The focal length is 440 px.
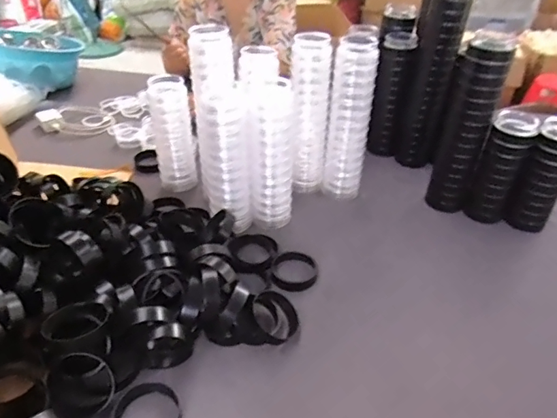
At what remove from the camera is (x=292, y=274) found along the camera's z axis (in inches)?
24.59

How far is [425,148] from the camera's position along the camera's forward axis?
863 mm

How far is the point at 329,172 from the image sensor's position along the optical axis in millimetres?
799

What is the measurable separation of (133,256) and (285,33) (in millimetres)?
776

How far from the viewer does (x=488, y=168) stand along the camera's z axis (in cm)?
71.8

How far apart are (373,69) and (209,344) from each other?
478mm

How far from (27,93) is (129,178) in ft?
1.42

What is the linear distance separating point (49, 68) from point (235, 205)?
759 millimetres

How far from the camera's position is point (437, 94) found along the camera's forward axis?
0.81 m

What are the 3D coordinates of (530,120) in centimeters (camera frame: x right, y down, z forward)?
(39.4, -13.9, 68.6)

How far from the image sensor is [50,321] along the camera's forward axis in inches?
18.78

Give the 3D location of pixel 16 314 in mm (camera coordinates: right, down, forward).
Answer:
(-286, 114, 477)

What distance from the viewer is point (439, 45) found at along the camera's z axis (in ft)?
2.53

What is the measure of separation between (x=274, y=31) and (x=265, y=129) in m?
0.60

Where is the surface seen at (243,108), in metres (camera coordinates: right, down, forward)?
(-0.051, -0.145, 0.633)

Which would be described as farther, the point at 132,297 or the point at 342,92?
the point at 342,92

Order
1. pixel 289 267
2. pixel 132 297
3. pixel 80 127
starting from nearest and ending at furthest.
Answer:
pixel 132 297 → pixel 289 267 → pixel 80 127

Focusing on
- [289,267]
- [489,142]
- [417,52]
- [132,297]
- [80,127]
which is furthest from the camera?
[80,127]

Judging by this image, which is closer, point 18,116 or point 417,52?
point 417,52

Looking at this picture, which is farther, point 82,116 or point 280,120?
point 82,116

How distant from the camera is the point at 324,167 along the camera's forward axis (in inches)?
31.61

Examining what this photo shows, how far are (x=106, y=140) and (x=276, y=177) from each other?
1.622 feet

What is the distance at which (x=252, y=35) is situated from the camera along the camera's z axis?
4.132ft
